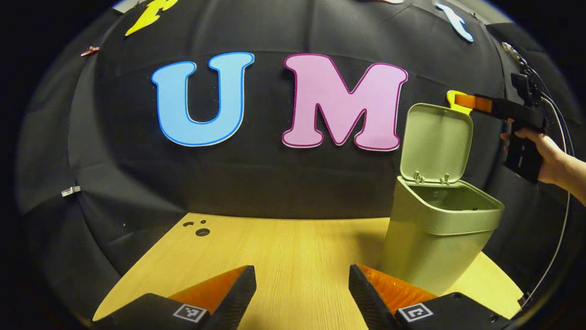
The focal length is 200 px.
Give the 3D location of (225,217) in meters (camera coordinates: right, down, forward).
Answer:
(-0.262, 0.226, 0.687)

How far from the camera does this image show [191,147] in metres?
0.52

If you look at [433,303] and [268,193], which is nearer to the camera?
[433,303]

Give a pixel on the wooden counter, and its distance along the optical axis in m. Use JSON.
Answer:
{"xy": [285, 262], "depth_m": 0.455}

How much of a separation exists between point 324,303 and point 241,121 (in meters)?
0.55

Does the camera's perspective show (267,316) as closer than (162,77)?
Yes

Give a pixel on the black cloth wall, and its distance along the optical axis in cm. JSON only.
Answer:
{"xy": [249, 171], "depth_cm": 56.3}

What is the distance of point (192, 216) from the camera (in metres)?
0.67

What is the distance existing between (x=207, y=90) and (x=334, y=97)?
1.141 feet

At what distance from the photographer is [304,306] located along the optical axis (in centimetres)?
30.0

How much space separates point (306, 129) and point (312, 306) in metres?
0.49

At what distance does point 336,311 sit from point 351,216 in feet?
1.34

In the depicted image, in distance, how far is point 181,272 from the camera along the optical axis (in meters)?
0.37

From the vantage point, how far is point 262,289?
0.35 m

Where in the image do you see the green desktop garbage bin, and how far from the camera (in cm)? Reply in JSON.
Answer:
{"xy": [439, 234], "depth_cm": 20.8}

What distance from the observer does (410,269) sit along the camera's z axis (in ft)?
0.83

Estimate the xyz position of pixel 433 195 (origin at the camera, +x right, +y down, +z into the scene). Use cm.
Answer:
(35.1, 7.7, 38.4)

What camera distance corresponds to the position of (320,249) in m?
0.51

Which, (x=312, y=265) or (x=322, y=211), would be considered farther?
(x=322, y=211)

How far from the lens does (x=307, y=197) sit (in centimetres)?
60.7
